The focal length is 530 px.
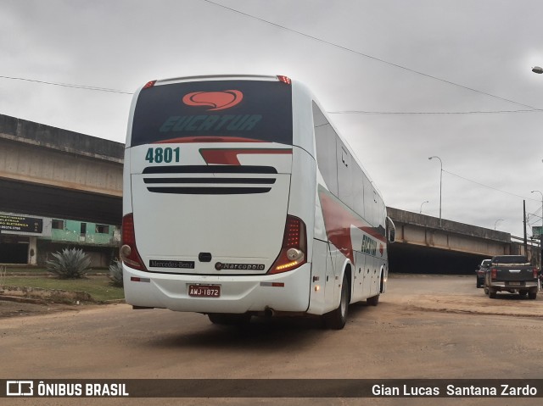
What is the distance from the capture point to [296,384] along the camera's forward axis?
556 cm

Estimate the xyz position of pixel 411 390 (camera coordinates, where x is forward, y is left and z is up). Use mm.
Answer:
(5391, -1438, -1920)

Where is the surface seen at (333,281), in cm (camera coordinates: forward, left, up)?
(901, -107, -135)

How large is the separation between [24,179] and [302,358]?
20.9 m

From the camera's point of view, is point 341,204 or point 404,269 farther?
point 404,269

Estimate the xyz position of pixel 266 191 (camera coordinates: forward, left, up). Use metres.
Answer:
(7.34, 0.07, 0.15)

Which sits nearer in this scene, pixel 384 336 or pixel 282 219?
pixel 282 219

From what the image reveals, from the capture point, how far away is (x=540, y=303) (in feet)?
63.0

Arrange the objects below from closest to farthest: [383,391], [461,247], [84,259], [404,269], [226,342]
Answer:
1. [383,391]
2. [226,342]
3. [84,259]
4. [461,247]
5. [404,269]

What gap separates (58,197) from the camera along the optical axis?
3450cm

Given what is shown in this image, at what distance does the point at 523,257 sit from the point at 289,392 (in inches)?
772

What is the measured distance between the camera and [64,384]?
539 centimetres

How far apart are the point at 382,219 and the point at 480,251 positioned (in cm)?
4570

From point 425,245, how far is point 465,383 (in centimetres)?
4699

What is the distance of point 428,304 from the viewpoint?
1750 cm

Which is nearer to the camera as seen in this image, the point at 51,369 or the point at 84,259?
the point at 51,369

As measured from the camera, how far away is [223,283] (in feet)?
23.7

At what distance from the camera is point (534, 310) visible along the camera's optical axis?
611 inches

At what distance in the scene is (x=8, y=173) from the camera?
78.0 feet

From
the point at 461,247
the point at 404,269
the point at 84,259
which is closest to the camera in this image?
the point at 84,259

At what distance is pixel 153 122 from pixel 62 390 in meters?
4.02

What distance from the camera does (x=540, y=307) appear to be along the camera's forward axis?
1705cm

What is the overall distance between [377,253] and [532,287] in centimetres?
913
